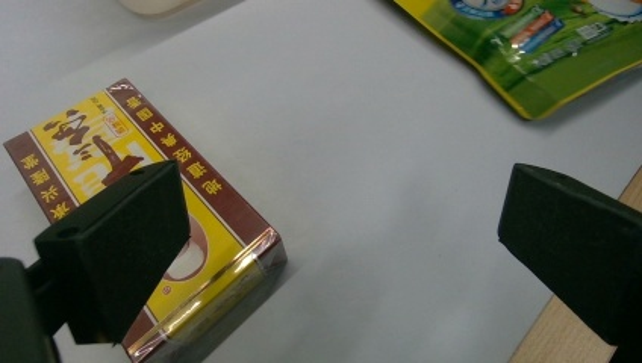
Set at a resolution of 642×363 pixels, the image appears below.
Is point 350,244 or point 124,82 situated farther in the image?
point 124,82

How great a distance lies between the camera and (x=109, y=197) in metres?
0.068

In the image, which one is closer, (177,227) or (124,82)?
(177,227)

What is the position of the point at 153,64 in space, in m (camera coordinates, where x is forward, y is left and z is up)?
(0.203, 0.103, 0.073)

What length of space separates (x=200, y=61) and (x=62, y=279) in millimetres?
176

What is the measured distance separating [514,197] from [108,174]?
144mm

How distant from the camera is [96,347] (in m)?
0.105

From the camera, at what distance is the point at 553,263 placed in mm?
71

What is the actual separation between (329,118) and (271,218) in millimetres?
65

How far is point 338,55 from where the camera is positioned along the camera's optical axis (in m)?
0.204

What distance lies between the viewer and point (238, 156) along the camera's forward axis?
164mm

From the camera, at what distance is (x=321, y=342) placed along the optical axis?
0.392 ft

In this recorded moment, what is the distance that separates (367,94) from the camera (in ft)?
0.611

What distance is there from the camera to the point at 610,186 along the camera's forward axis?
0.154m

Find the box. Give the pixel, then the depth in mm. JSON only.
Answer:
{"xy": [212, 223], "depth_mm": 121}

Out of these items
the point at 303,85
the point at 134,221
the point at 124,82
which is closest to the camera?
the point at 134,221

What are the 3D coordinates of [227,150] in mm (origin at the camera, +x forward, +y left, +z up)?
(166, 46, 15)

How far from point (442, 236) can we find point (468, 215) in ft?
0.055
